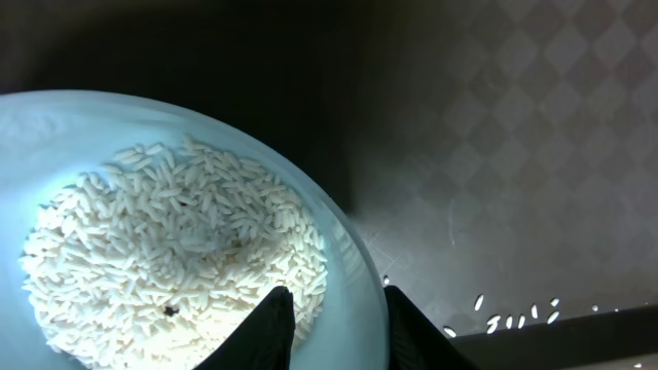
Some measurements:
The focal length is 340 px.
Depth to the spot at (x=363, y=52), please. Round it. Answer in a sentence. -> The camera depth at the spot at (x=363, y=52) is 10 cm.
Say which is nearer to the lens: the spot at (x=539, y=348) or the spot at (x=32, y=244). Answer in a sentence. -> Of the two, the spot at (x=539, y=348) and the spot at (x=32, y=244), the one nearest the camera is the spot at (x=32, y=244).
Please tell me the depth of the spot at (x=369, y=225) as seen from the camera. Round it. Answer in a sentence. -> The spot at (x=369, y=225) sits 12 cm from the camera.
